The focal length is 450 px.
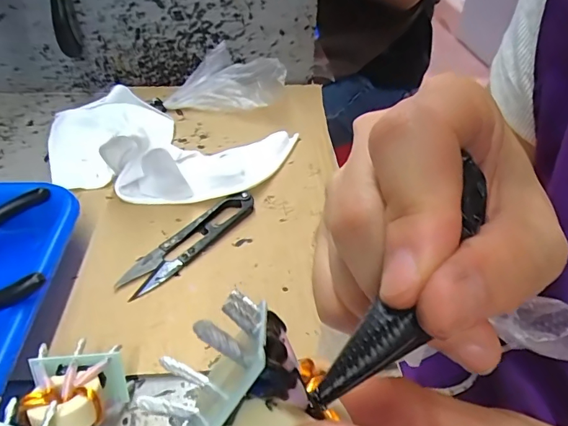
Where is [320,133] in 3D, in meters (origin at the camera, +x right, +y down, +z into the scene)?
(0.031, -0.068, 0.380)

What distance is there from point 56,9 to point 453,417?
16.75 inches

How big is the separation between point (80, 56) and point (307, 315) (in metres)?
0.335

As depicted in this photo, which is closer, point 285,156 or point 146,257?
point 146,257

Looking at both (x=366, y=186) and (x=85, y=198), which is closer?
(x=366, y=186)

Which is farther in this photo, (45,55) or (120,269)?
(45,55)

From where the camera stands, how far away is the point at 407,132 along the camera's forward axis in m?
0.102

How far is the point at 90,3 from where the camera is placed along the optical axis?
0.391m

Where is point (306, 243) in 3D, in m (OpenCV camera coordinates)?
(0.014, 0.019, 0.288)

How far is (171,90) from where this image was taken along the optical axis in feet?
1.427

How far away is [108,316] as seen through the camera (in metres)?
0.242

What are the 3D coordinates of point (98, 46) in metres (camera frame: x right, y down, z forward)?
(-0.172, -0.155, 0.415)

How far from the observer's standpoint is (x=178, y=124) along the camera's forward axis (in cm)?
38.7

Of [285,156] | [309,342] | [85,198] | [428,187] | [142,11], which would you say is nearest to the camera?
[428,187]

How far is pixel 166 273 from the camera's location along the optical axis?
0.263 metres

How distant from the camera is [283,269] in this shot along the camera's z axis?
27.1 cm

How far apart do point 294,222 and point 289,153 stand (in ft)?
0.260

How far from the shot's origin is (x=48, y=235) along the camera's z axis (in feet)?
0.894

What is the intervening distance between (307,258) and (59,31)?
309mm

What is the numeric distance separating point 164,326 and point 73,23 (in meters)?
0.305

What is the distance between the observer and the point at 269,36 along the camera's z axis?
415 mm

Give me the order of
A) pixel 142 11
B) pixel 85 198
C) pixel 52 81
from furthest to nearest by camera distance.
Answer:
pixel 52 81 > pixel 142 11 > pixel 85 198

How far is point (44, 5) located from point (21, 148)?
12.7 cm
